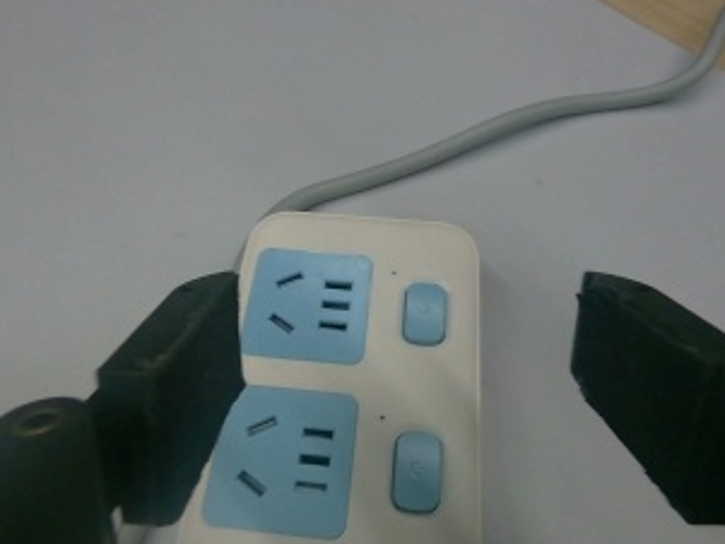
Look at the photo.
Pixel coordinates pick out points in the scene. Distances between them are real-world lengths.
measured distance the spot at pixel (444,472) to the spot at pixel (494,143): 5.3 in.
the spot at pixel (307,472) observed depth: 4.9 in.
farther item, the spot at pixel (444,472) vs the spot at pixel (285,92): The spot at pixel (285,92).
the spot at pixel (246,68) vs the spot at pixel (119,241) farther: The spot at pixel (246,68).
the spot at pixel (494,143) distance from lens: 8.2 in.
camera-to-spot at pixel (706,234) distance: 7.3 in.
